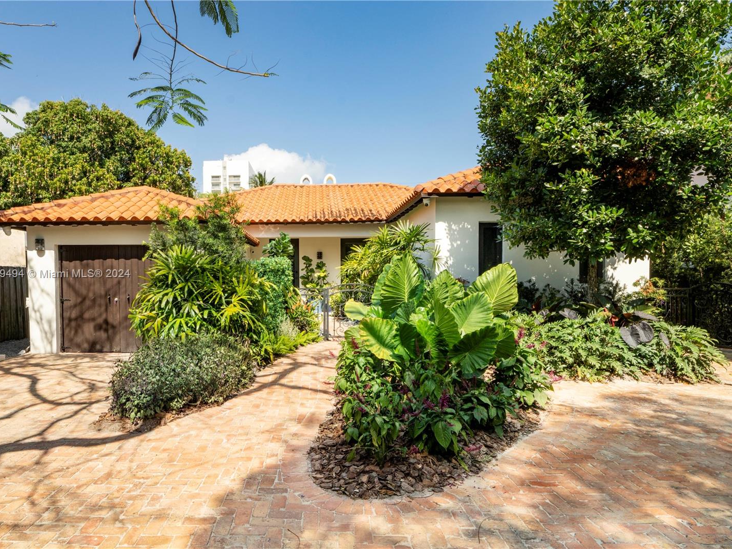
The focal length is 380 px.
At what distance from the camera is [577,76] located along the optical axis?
22.2 feet

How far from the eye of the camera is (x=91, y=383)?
6.93 m

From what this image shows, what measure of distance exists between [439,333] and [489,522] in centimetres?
179

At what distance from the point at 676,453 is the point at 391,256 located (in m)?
7.59

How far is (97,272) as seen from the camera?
9.43 metres

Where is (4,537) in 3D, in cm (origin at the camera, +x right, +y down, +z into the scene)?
(-267, 195, 291)

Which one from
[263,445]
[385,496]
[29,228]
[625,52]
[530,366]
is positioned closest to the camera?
[385,496]

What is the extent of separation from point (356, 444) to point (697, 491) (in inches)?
121

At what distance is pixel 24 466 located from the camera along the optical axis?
4.02m

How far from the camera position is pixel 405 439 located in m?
3.83

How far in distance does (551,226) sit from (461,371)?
3976 millimetres

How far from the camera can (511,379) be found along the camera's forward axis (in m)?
4.89

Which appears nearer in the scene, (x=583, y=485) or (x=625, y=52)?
(x=583, y=485)

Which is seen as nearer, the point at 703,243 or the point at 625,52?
the point at 625,52

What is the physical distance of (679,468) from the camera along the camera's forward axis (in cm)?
363

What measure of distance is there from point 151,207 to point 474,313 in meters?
8.48

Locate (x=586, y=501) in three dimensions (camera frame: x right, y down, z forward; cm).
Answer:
(185, 190, 312)

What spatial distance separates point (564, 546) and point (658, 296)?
9322 millimetres

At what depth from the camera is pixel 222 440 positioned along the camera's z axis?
4.50 m

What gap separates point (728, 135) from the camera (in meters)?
5.95

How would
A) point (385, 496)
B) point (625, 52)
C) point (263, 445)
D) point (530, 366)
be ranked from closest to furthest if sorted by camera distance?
point (385, 496) < point (263, 445) < point (530, 366) < point (625, 52)

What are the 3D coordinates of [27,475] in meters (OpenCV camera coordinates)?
(-3.31, 1.97, 3.84)

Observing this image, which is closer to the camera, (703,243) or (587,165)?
(587,165)
